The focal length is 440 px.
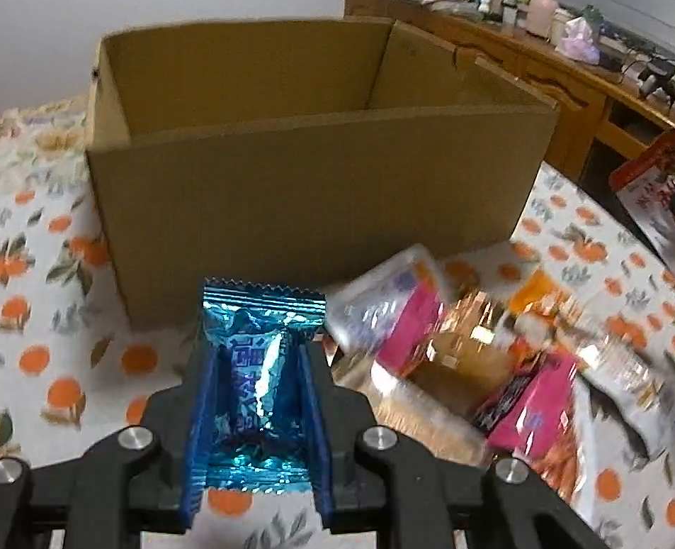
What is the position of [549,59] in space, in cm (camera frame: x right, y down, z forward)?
(74.8, -68.9, 121.9)

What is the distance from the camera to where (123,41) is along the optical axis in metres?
0.304

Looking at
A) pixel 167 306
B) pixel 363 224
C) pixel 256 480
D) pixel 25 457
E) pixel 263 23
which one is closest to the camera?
pixel 256 480

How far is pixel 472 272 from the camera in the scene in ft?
1.038

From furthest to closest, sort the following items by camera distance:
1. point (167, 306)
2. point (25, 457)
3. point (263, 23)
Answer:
point (263, 23), point (167, 306), point (25, 457)

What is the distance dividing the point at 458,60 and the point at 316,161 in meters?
0.228

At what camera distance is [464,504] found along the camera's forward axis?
71 millimetres

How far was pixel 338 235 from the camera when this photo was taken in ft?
0.821

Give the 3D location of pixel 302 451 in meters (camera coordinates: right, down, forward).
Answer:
(-0.007, 0.044, 0.102)

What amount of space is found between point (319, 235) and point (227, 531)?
161mm

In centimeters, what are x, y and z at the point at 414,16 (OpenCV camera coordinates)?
(38.6, -111.7, 167.0)

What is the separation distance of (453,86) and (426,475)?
1.186ft

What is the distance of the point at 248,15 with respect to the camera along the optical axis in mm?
1837

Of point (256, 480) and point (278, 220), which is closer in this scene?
point (256, 480)

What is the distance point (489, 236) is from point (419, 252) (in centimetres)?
9.4

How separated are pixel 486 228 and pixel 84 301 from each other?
0.290m

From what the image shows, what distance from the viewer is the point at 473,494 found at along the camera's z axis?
0.241 feet

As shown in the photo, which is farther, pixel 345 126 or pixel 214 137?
pixel 345 126

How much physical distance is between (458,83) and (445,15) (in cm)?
150.8

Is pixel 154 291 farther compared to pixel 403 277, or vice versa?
pixel 403 277

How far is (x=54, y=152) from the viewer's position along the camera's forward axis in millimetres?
878

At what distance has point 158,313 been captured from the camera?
0.759ft

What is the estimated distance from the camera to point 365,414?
3.64 inches
